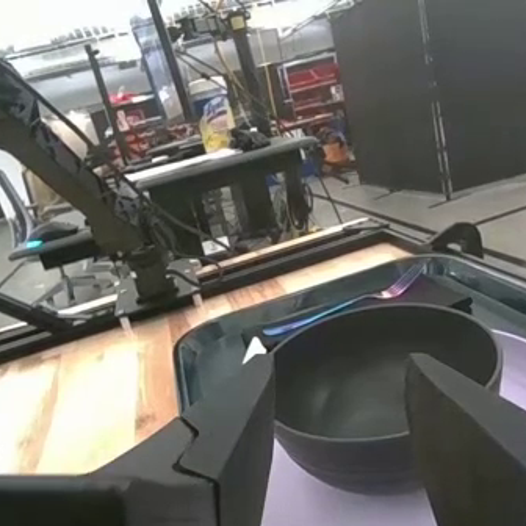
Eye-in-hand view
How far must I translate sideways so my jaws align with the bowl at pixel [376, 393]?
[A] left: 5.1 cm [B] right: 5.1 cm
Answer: [B] right: 5.1 cm
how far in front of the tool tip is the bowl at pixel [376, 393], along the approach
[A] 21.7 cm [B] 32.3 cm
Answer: [A] 21.7 cm
